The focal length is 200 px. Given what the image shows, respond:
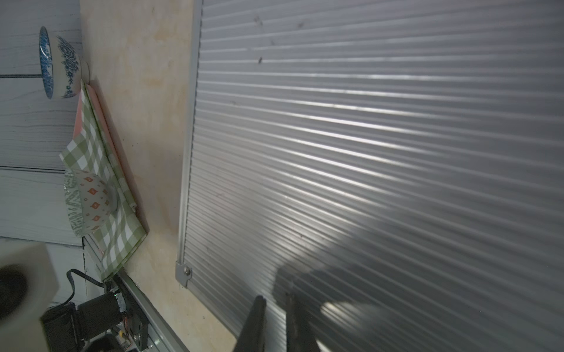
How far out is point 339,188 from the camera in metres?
0.067

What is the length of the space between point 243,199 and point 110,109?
0.284 metres

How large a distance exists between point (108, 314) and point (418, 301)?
464mm

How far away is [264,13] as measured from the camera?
0.079 metres

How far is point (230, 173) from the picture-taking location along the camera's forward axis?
0.324 ft

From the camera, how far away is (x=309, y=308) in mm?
79

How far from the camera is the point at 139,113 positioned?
8.18 inches

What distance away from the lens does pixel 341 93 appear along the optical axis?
0.215ft

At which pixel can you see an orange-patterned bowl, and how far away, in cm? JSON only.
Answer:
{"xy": [88, 201], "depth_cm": 26.0}

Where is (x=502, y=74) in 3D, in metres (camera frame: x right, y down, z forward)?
(0.051, -0.023, 0.045)

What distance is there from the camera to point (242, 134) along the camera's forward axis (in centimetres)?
9.1

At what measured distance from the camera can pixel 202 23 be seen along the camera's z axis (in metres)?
0.102

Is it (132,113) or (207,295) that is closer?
(207,295)

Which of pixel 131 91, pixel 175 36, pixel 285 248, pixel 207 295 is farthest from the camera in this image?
pixel 131 91

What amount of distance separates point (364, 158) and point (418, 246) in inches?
1.13

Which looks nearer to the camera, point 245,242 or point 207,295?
point 245,242

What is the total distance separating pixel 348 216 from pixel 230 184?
5.9cm

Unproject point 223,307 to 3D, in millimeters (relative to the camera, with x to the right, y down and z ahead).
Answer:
(-32, 67, 113)

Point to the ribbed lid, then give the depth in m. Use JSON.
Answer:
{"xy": [367, 137], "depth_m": 0.063}
